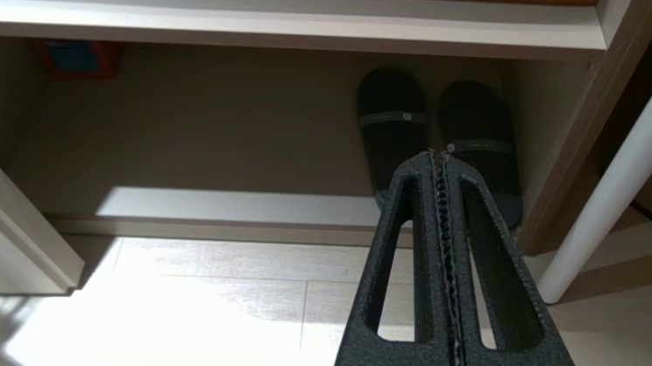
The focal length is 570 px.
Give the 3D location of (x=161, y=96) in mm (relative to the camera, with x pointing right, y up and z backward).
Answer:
(-271, 142, -970)

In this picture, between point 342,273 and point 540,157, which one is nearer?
point 540,157

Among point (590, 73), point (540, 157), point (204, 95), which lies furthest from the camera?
point (204, 95)

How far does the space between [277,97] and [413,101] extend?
0.228 meters

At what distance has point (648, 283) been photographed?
2.691 feet

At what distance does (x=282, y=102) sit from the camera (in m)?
0.957

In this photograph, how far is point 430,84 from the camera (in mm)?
956

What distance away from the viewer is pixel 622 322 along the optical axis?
79.2 centimetres

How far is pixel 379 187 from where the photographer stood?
83.4 centimetres

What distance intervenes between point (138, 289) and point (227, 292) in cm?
13.1

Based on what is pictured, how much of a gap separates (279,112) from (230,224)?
8.20 inches

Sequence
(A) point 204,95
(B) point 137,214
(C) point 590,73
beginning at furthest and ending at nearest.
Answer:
(A) point 204,95 > (B) point 137,214 > (C) point 590,73

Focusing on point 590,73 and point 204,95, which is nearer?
point 590,73

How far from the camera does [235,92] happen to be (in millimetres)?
970

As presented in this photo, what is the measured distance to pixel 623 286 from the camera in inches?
32.30

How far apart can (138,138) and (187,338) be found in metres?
0.328

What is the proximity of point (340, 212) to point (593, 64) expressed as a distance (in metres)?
0.425

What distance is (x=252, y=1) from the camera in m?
0.560

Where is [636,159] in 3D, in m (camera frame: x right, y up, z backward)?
(0.300, 0.023, -0.522)

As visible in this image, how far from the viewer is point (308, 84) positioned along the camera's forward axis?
97.5 cm

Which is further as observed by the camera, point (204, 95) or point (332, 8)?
point (204, 95)

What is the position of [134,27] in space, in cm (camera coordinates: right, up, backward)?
(-17.8, 14.5, -55.1)

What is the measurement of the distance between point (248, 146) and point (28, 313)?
0.399m
